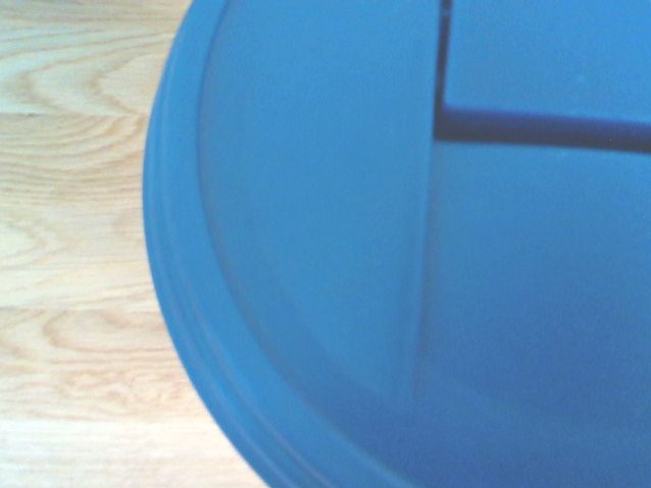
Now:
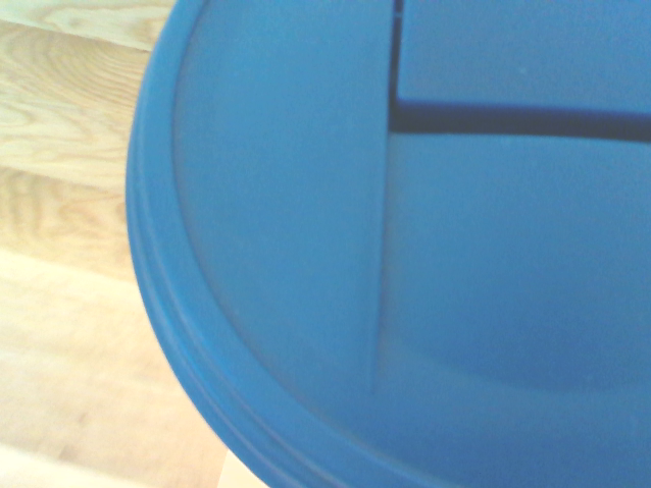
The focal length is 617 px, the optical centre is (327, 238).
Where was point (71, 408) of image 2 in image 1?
out of view
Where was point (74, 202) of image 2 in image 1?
out of view
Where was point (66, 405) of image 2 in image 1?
out of view
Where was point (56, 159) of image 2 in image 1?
out of view
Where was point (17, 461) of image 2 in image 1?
out of view
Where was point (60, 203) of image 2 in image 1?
out of view
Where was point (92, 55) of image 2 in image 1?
out of view
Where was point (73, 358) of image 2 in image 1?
out of view
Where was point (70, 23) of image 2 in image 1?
out of view
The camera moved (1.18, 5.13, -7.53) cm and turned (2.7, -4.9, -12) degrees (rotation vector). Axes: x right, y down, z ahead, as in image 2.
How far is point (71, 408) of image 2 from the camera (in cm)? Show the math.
In image 1: out of view, so can't triangulate
Estimated depth: about 33.8 cm
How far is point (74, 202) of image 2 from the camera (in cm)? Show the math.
In image 1: out of view, so can't triangulate
Estimated depth: about 37.8 cm
